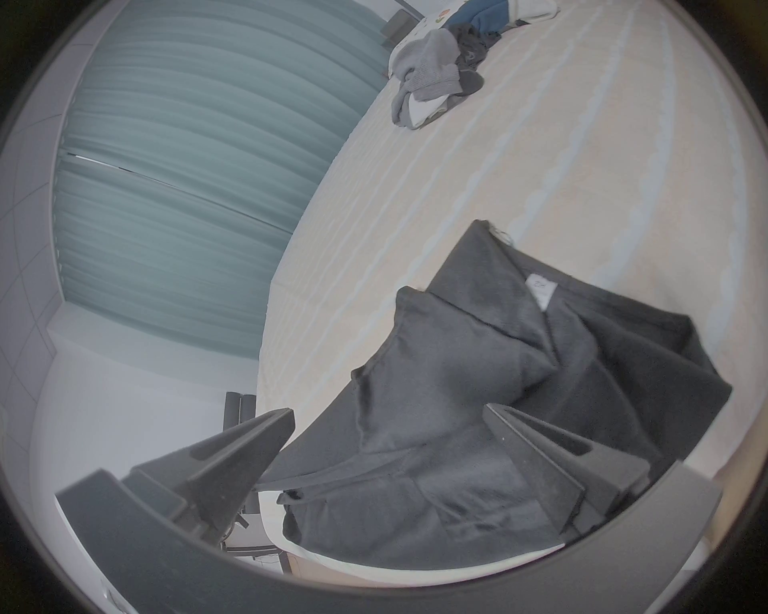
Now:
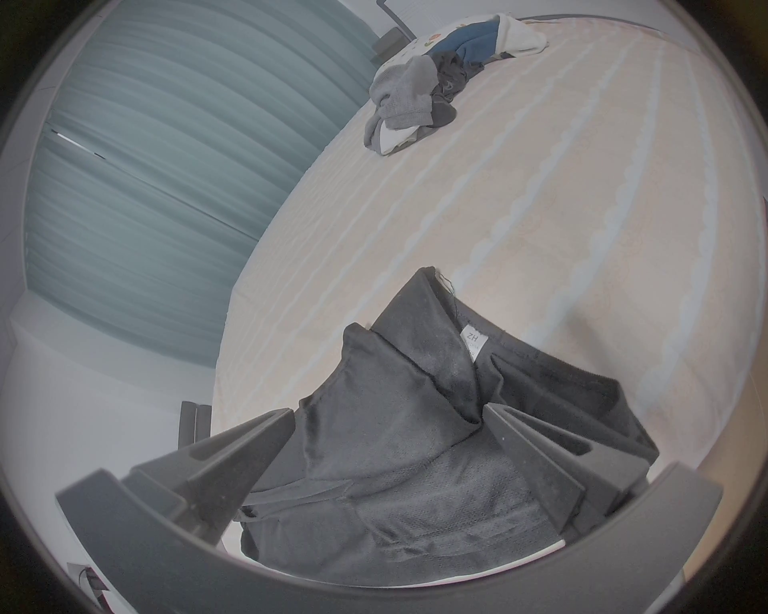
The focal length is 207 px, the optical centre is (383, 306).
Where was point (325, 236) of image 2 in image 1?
[364, 212]
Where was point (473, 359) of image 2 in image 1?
[542, 307]
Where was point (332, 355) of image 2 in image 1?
[384, 323]
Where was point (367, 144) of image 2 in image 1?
[396, 121]
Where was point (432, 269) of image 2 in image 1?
[486, 222]
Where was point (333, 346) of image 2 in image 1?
[384, 314]
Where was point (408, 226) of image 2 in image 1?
[453, 188]
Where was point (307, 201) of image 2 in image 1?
[339, 186]
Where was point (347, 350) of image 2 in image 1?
[400, 314]
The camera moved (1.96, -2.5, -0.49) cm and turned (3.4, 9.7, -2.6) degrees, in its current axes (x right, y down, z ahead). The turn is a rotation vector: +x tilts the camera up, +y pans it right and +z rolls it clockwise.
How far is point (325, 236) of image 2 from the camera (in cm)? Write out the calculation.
Same point in image 1: (364, 212)
Lens distortion: small
Corrected for the turn = (364, 212) rotated by (-3.4, -9.7, 2.6) degrees = (333, 222)
Shift in y = 222 - 236 = -14 px
Pixels from centre = 222 - 306 = -84 px
Depth = (focal length × move down - pixels from centre × move ahead) / shift = (207 × (-2.5) - (-84) × (-0.49)) / (-14) = (-517.5 - 41.16) / (-14) = -558.66 / (-14) = 39.9 cm
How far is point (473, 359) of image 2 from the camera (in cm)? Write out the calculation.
Same point in image 1: (542, 307)
Lens distortion: too large to triangulate
Depth by eye ≈ 13.6 cm
